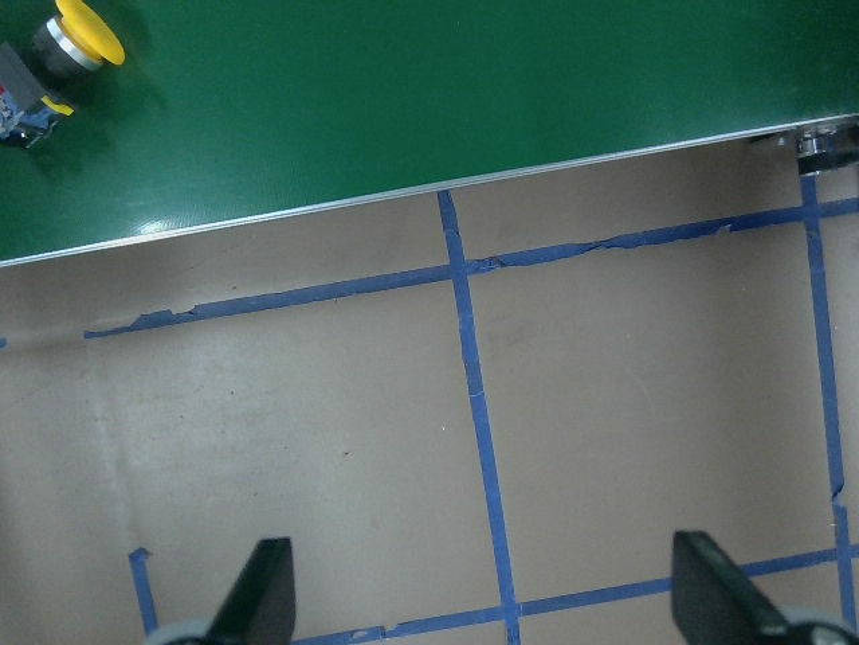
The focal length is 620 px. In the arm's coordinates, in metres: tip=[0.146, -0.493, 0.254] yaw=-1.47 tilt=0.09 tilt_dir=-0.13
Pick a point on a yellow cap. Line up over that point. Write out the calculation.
Yellow cap: pixel (85, 27)
Where the gripper would land: (443, 397)
Offset right in the image ~ -0.178 m
Offset up in the image ~ 0.206 m
Image right, in the arm's axes = (cos(yaw), sin(yaw)) = (cos(-1.47), sin(-1.47)) = (0.101, -0.995)
Image up, in the arm's axes = (-sin(yaw), cos(yaw)) = (0.995, 0.101)
Move = offset right * image right + offset up * image up = -0.178 * (0.101, -0.995) + 0.206 * (0.995, 0.101) = (0.187, 0.198) m
Target = tip + move = (0.146, -0.493) + (0.187, 0.198) = (0.333, -0.295) m
Length of the move = sqrt(0.187**2 + 0.198**2) = 0.272 m
Already lined up (within 0.02 m)? 0.272 >= 0.02, so no
